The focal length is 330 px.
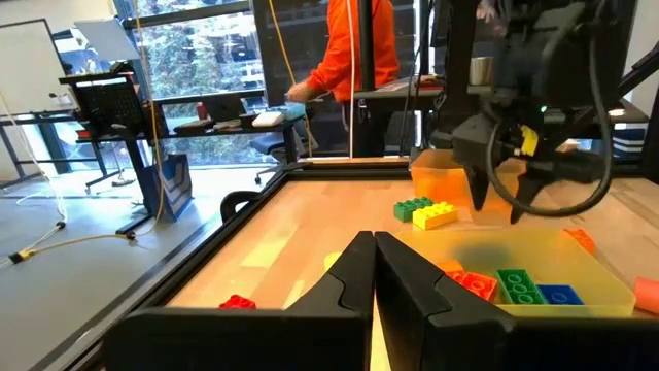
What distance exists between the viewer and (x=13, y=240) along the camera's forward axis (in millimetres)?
2709

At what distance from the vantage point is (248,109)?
92.93 inches

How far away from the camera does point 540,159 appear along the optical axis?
13.08 inches

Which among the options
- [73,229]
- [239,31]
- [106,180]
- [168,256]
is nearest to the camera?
[168,256]

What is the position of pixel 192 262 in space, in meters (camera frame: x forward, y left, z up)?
(0.464, 0.196, -0.103)

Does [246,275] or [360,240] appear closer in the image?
[360,240]

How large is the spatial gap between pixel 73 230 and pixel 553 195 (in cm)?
342.9

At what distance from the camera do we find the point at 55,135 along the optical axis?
3903mm

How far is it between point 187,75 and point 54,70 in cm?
120.0

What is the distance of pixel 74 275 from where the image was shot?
2133mm

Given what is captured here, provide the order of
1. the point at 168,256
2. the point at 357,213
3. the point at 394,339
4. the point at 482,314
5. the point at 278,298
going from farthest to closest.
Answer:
the point at 168,256 → the point at 357,213 → the point at 278,298 → the point at 394,339 → the point at 482,314

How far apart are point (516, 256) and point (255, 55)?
11.395 feet

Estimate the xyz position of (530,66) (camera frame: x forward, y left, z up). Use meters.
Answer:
(0.277, -0.166, 0.102)

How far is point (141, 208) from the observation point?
3079mm

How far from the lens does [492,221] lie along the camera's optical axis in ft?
1.705

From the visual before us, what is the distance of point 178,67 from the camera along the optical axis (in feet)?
11.603

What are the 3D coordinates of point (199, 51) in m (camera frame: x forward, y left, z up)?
(3.458, 1.391, 1.438)

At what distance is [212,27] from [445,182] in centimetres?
352.5

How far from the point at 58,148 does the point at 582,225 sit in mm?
5080

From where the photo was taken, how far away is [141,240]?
2.517m

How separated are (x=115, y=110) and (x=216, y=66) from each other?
61.91 inches

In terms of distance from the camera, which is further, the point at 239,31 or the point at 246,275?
the point at 239,31

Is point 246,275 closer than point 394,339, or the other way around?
point 394,339
